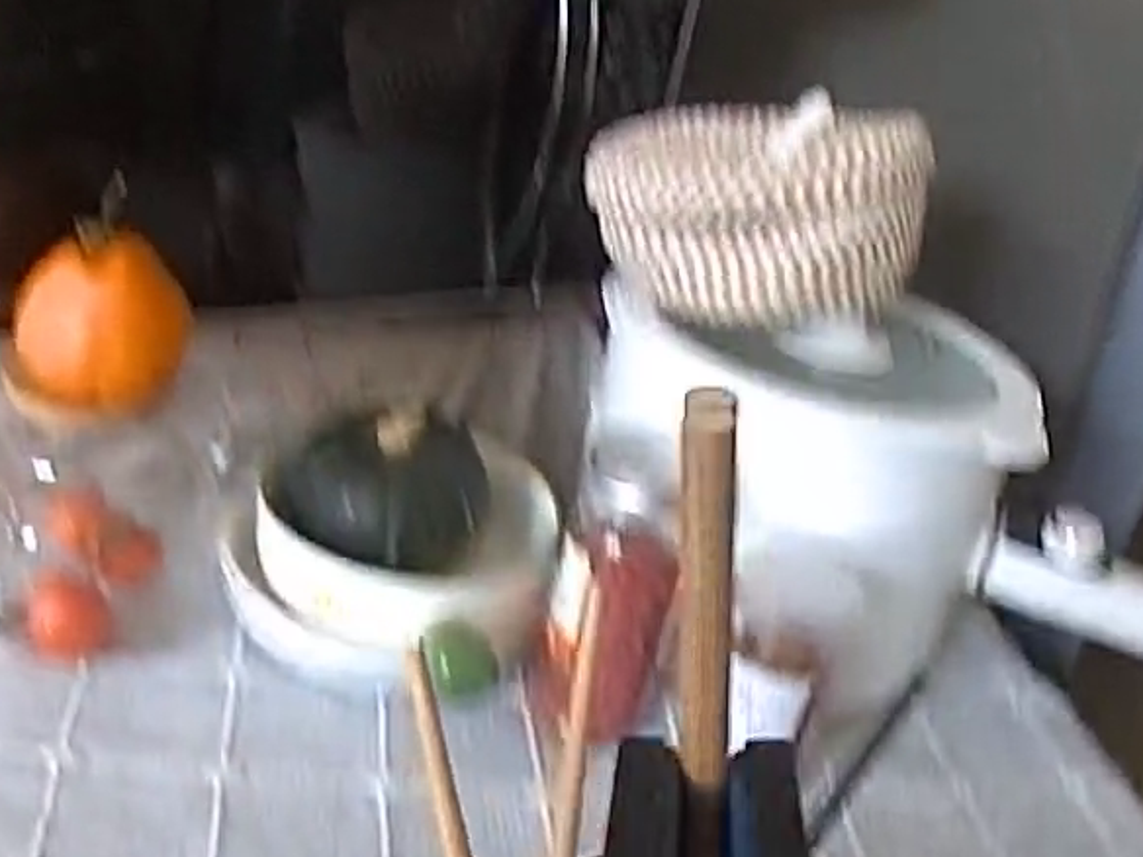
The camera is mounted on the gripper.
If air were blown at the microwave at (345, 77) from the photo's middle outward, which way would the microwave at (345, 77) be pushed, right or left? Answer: left
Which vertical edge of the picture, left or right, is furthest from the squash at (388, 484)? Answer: right
